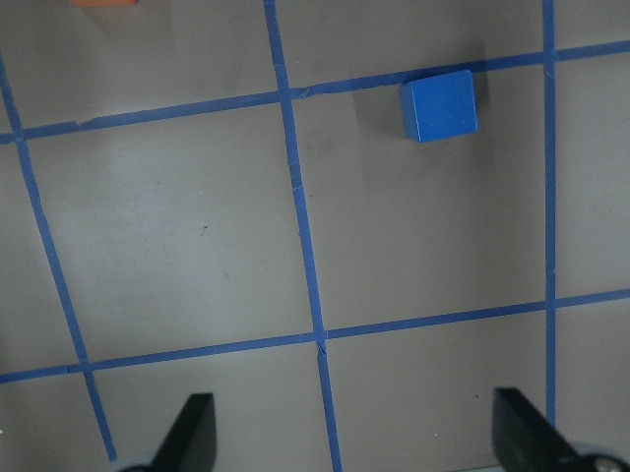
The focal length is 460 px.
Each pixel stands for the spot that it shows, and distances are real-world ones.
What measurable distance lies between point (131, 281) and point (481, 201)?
1.149 ft

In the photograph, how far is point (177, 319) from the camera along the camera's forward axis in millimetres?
464

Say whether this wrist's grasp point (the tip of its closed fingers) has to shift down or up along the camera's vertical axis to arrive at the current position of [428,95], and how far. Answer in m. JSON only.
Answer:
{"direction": "up", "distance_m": 0.169}

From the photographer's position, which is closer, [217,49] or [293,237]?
[217,49]

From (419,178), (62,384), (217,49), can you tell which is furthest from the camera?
(62,384)

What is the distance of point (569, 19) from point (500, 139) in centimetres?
11.5

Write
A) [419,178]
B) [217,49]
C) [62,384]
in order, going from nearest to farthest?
[217,49], [419,178], [62,384]

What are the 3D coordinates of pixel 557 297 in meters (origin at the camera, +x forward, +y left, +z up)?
(0.465, -0.244, -0.063)

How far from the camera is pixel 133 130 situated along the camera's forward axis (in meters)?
0.415

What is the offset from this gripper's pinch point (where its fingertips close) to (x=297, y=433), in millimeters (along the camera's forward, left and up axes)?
(340, 33, -158)

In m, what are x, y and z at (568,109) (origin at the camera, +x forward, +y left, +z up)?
(0.417, -0.229, 0.116)

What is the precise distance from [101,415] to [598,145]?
0.570 metres

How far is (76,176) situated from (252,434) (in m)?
0.321

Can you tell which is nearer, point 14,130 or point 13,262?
point 14,130

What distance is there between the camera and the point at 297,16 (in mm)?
393

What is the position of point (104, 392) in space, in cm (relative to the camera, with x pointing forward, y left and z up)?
(48.4, 22.5, -16.6)

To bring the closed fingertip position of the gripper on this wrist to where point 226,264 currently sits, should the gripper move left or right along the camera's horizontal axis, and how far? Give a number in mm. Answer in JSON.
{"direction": "left", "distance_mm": 100}

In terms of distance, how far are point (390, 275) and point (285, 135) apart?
170 millimetres

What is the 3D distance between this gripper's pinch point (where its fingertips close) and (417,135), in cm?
26.8

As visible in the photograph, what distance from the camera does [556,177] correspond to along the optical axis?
0.433 metres

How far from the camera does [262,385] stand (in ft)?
1.591

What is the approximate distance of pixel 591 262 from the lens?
1.493 ft

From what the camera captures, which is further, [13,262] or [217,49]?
[13,262]

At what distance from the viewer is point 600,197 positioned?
0.438m

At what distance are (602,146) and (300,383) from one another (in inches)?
14.85

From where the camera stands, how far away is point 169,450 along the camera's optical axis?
0.112 meters

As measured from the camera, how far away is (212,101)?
41.0 cm
